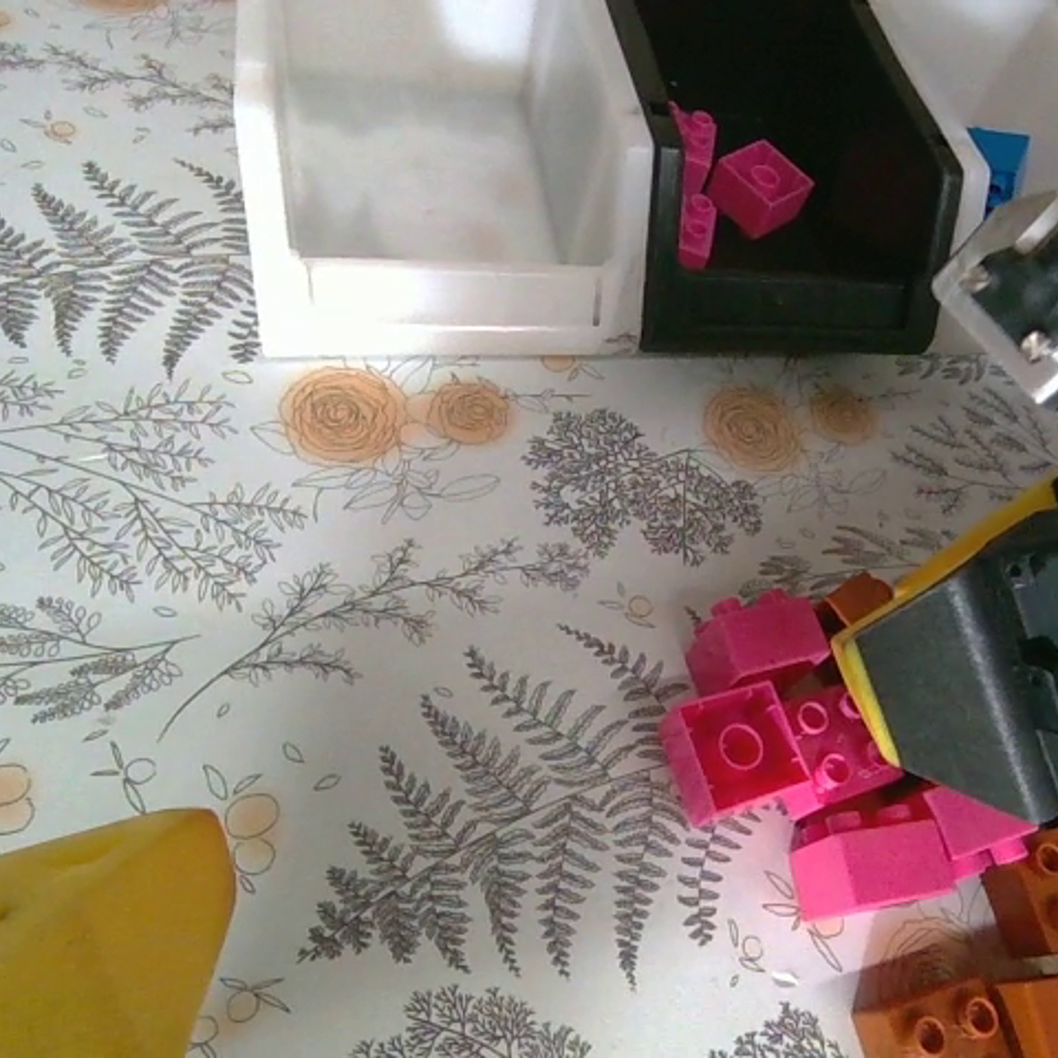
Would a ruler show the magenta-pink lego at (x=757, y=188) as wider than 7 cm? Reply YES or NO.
NO
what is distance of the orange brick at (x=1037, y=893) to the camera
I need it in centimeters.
24.4 cm
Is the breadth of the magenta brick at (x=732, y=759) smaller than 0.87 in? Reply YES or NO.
NO
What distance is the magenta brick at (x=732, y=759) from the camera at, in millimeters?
240 mm
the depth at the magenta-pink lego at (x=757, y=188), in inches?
14.4 in
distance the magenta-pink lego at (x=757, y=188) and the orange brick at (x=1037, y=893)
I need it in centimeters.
28.5 cm
